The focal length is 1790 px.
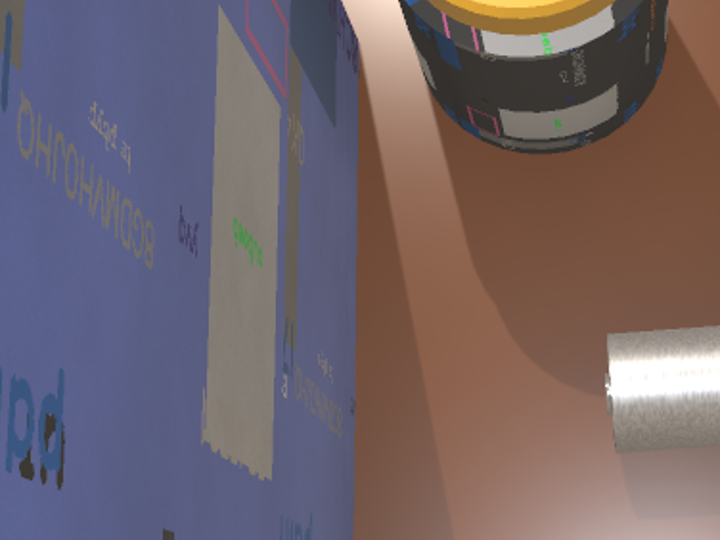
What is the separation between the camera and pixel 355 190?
20.79 inches

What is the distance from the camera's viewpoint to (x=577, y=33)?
0.439 meters

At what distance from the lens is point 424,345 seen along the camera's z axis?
0.519 meters

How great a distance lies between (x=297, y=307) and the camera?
0.432m

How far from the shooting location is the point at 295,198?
433 mm

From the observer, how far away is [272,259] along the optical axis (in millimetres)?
404

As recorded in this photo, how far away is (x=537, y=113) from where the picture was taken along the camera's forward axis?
485 mm

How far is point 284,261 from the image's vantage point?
0.417 m

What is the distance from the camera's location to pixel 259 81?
394 mm
